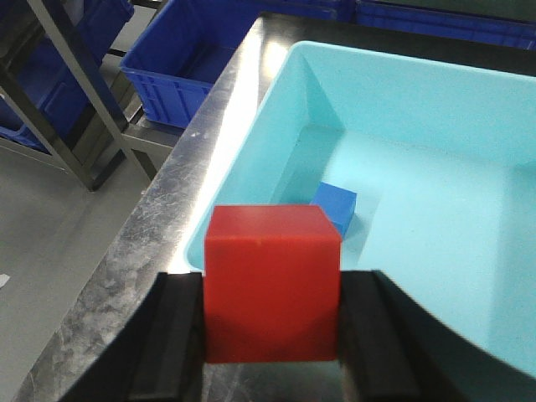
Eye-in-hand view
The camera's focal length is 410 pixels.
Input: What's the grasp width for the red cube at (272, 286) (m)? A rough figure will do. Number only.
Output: 0.03
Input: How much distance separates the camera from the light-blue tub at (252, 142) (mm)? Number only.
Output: 335
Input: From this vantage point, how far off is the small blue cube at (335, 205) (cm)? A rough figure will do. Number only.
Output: 35
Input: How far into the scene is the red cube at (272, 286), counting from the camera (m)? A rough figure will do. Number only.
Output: 0.10
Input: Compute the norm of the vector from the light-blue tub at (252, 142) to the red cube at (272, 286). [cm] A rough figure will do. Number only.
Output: 24
